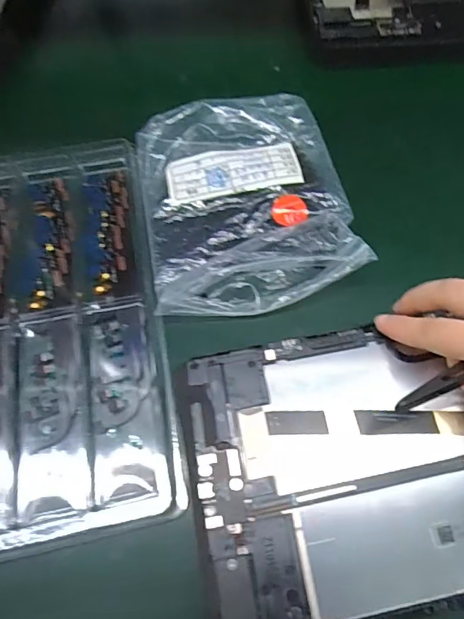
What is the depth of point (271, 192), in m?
0.318
